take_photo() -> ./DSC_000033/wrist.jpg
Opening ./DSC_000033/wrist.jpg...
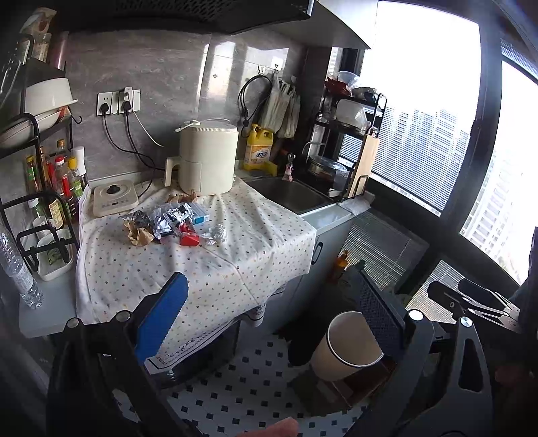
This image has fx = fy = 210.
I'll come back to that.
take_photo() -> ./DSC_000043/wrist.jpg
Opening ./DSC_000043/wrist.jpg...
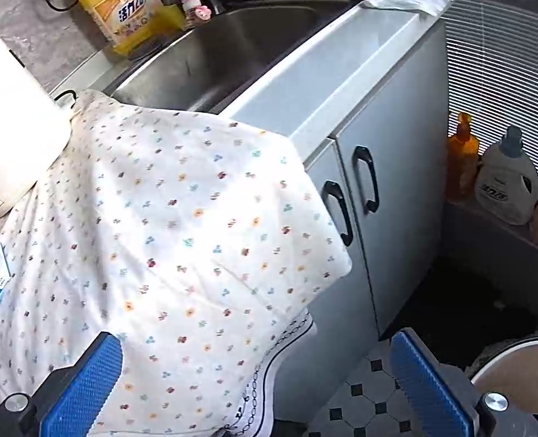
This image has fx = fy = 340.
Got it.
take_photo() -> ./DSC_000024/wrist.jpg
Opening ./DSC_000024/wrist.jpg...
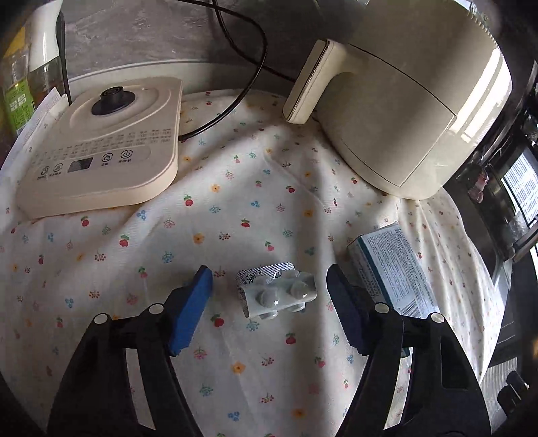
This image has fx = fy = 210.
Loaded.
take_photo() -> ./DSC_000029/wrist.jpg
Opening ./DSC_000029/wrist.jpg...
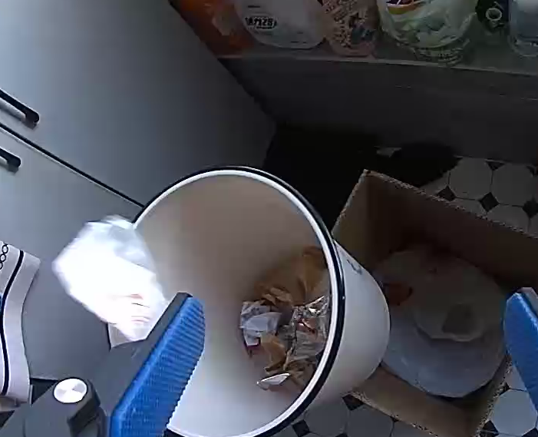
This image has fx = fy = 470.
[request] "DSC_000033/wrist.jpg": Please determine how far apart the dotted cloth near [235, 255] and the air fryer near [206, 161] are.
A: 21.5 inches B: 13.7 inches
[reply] B
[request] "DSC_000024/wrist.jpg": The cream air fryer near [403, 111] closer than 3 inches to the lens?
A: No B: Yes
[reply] A
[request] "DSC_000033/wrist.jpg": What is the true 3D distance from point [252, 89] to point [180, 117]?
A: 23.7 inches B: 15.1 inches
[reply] B
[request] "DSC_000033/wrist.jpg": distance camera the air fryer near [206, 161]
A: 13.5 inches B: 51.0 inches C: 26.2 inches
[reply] C
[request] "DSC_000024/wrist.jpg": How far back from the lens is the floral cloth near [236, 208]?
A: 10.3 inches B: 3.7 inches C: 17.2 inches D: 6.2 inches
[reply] D
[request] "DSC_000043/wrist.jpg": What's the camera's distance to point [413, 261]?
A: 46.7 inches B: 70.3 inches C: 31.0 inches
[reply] C
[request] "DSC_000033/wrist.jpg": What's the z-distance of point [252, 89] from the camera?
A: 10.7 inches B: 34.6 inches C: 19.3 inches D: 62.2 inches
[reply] B
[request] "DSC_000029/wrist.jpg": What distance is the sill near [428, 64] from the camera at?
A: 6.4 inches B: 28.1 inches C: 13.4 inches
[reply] B
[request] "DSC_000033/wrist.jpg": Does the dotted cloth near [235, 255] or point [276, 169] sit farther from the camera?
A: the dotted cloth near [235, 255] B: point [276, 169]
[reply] B
